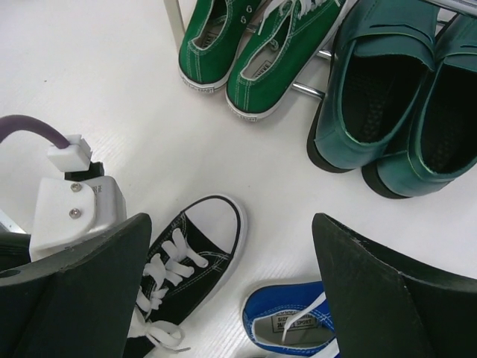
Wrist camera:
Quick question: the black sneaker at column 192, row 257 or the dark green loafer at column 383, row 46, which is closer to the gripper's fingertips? black sneaker
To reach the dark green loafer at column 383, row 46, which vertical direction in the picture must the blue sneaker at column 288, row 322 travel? up
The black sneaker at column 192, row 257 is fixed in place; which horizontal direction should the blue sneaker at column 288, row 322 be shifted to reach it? left
